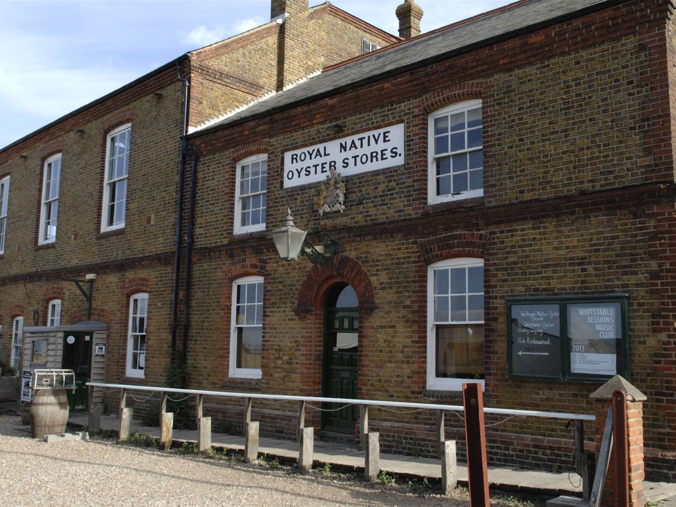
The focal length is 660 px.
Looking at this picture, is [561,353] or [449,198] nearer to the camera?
[561,353]

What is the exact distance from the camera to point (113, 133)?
681 inches

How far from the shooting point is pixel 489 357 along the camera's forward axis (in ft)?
29.5

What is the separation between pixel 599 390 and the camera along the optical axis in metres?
6.35

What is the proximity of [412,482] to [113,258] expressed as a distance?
10.6 metres

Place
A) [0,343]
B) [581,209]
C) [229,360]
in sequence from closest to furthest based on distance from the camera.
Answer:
[581,209] < [229,360] < [0,343]

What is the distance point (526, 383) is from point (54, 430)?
833cm

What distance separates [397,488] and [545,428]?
6.81 feet

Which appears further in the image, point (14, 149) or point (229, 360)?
point (14, 149)

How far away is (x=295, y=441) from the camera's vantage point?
11.0 metres

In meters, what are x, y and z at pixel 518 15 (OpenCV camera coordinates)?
(3.27, -4.31, 11.93)

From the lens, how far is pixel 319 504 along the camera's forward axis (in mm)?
7079

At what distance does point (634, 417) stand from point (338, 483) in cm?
358

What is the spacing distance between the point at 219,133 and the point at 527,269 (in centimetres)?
758

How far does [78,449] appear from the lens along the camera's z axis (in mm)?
10893

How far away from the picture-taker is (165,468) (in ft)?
29.8

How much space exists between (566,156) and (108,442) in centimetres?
887

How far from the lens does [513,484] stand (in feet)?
24.1

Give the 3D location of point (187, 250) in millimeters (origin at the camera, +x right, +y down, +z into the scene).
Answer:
(-3165, -54, 14006)

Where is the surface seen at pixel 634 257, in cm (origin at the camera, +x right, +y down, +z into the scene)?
(357, 5, 789)

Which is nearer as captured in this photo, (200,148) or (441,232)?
(441,232)

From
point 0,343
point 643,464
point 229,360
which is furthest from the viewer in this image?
point 0,343

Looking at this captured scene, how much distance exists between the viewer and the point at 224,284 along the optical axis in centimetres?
1315
